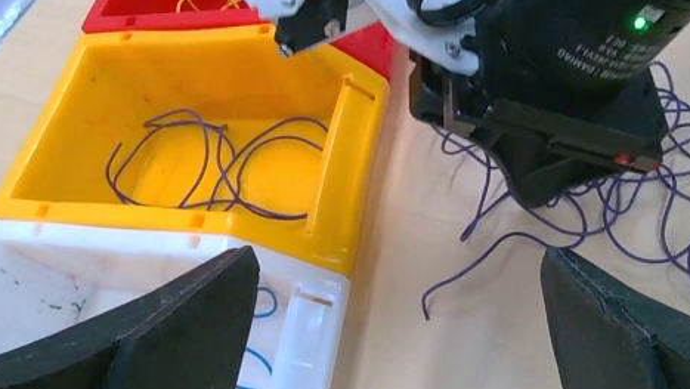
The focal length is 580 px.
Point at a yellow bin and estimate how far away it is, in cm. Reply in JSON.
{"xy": [231, 76], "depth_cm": 33.6}
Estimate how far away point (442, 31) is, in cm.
18.7
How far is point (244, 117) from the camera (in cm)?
37.4
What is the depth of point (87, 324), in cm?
9.4
